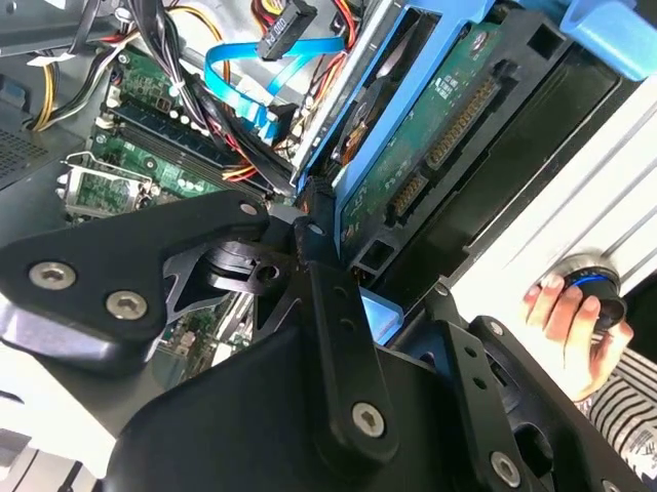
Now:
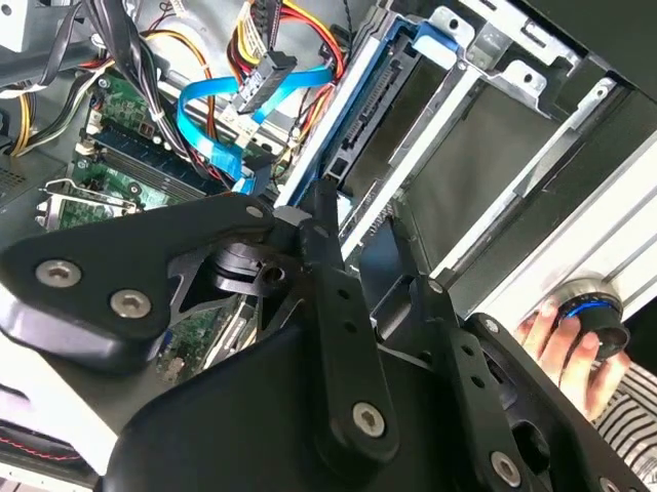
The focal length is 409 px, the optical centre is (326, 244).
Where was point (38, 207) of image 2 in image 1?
[59, 179]
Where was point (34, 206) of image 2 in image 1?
[55, 178]
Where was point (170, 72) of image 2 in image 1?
[187, 49]
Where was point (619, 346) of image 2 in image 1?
[616, 320]
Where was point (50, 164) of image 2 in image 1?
[69, 139]
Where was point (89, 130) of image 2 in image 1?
[110, 104]
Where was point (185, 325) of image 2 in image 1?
hidden
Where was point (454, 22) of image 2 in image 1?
out of view
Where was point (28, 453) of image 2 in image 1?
hidden
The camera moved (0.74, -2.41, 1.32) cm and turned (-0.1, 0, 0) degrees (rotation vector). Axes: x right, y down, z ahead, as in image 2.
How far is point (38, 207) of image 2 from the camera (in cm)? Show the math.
Same point in image 1: (59, 179)
Lens distortion: small
With the camera's turn undone = (59, 179) rotated by (0.1, 0, 0) degrees = (59, 178)
Parallax in y = 178 - 207 = -29 px
Pixels from centre = 178 - 244 = -66 px
Depth = (focal length * move down - pixels from centre * move ahead) / parallax = (409 * (-2.41) - (-66) * 1.32) / (-29) = (-985.69 - (-87.12)) / (-29) = -898.57 / (-29) = 31.0 cm
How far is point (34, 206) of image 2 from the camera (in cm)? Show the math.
Same point in image 1: (55, 178)
Lens distortion: small
With the camera's turn undone = (55, 178) rotated by (0.1, 0, 0) degrees = (55, 177)
Parallax in y = 177 - 206 = -29 px
Pixels from centre = 177 - 244 = -67 px
Depth = (focal length * move down - pixels from centre * move ahead) / parallax = (409 * (-2.41) - (-67) * 1.32) / (-29) = (-985.69 - (-88.44)) / (-29) = -897.25 / (-29) = 30.9 cm
